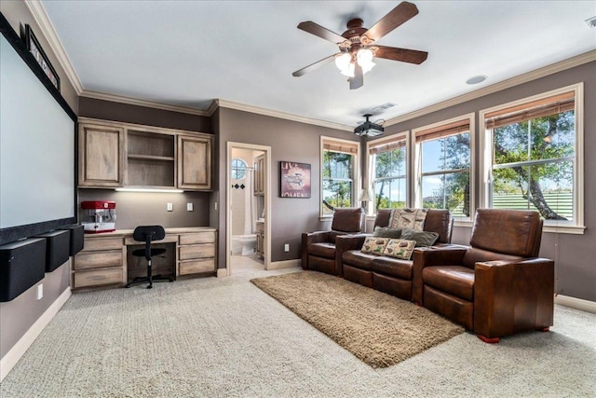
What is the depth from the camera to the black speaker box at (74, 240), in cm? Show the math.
Edge pixels: (71, 224), (77, 253)
Actual size across the view ≈ 29.2 cm
Size in pixels = √((77 − 71)² + (253 − 224)²) = 30 px
Focal length ≈ 280 px
Distance from the camera = focal length × actual size / size in pixels = 280 × 29.2 / 30 = 272.5 cm
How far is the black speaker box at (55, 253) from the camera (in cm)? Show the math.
Edge pixels: (53, 230), (53, 271)
Actual size across the view ≈ 30.7 cm
Size in pixels = 271 − 230 = 41 px
Distance from the camera = focal length × actual size / size in pixels = 280 × 30.7 / 41 = 209.7 cm
